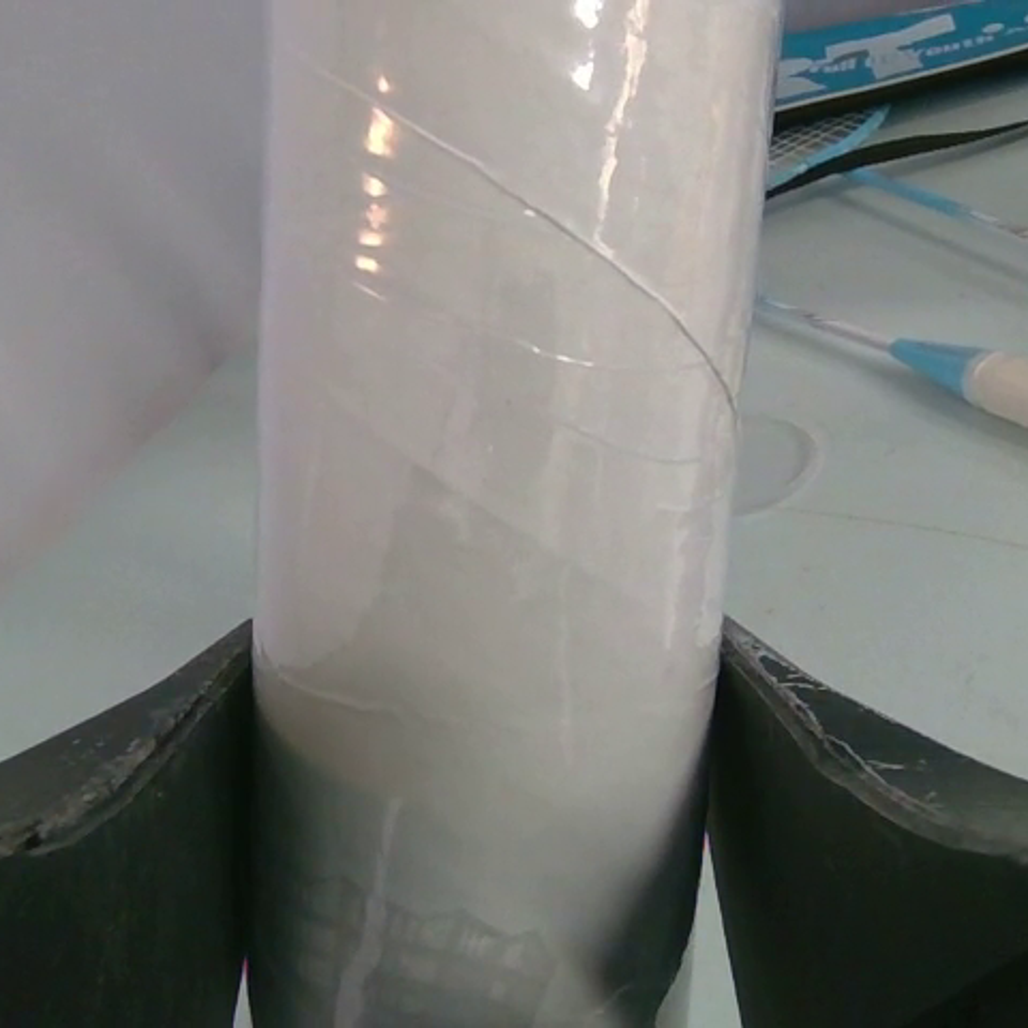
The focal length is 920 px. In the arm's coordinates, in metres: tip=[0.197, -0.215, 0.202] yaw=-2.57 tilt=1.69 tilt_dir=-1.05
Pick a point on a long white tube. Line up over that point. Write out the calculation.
Long white tube: pixel (517, 144)
Going straight down, the gripper lands at: (754, 1017)
Gap right in the image ≈ 0.035 m (as if seen from straight overhead; perspective puts the point's pixel left of the landing spot)
Gap up in the image ≈ -0.009 m (as if seen from straight overhead; perspective puts the point's pixel above the landing spot)
Image right, in the arm's axes = (cos(yaw), sin(yaw)) = (cos(-2.57), sin(-2.57)) = (-0.841, -0.541)
Image up, in the arm's axes = (-sin(yaw), cos(yaw)) = (0.541, -0.841)
Move = gap right × image right + gap up × image up = 0.035 × (-0.841, -0.541) + (-0.009) × (0.541, -0.841) = (-0.034, -0.011) m
Goal = tip + move = (0.197, -0.215) + (-0.034, -0.011) = (0.163, -0.226) m
Length of the move = √((-0.034)² + (-0.011)²) = 0.036 m
Lined up before moving (within 0.02 m)? 0.036 ≥ 0.02, so no
